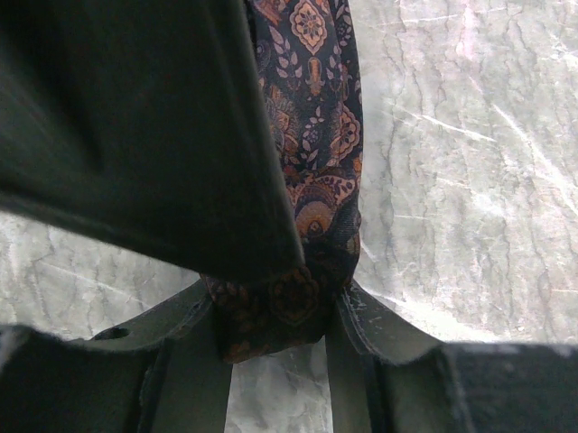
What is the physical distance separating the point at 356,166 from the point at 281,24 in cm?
5.5

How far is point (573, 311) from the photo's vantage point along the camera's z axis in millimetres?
155

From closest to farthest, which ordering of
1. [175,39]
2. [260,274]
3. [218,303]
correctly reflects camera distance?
1. [175,39]
2. [260,274]
3. [218,303]

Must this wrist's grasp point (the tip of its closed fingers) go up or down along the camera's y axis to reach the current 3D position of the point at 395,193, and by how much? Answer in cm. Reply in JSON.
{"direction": "up", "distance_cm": 2.8}

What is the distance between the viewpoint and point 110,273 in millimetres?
154

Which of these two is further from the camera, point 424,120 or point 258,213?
point 424,120

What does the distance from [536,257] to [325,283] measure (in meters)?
0.101

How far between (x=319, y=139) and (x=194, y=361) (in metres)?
0.075

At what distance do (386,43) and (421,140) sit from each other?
44 millimetres

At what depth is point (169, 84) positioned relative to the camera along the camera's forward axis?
4.7 cm

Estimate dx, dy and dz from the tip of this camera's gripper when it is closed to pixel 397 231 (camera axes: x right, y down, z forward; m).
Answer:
(0.046, -0.012, 0.007)

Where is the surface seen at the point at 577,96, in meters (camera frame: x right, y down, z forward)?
(0.124, -0.052, 0.162)

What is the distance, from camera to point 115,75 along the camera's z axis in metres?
0.046

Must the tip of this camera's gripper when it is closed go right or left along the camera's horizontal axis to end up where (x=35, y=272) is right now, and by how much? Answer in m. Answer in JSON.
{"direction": "left", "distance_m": 0.097}

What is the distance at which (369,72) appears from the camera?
0.532ft

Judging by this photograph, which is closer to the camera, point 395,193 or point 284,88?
point 284,88

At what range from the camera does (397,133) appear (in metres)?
0.160

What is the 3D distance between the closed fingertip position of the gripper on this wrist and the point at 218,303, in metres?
0.049

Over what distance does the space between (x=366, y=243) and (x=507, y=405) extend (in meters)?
0.127

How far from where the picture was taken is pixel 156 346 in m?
0.065

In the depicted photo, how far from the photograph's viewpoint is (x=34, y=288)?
0.153 metres

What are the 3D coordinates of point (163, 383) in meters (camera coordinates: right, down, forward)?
(-0.020, 0.027, 0.062)

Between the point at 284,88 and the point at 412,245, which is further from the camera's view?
the point at 412,245

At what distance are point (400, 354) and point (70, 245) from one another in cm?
13.8

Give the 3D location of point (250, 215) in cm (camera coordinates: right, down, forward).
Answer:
(-0.6, 0.0, 6.2)

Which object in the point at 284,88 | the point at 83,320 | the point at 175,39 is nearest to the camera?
the point at 175,39

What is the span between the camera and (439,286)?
155 millimetres
